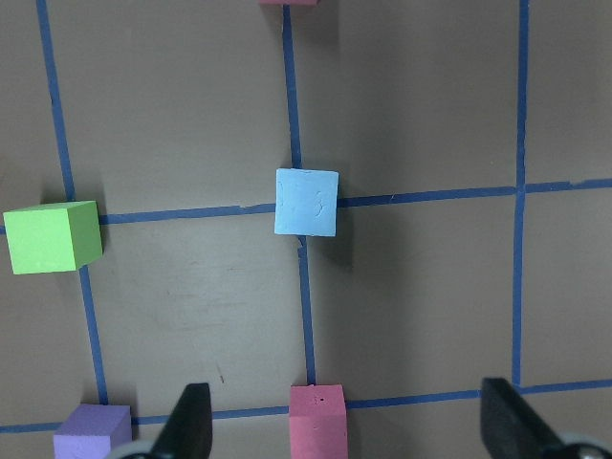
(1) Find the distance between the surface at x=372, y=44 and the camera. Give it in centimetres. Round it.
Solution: 45 centimetres
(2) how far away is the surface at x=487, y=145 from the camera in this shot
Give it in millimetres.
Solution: 470 millimetres
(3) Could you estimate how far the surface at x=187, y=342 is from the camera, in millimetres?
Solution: 501 millimetres
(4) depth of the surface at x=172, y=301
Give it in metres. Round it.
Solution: 0.49 metres
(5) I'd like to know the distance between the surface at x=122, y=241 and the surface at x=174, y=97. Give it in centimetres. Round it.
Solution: 16 centimetres
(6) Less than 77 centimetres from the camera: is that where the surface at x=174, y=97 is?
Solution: Yes
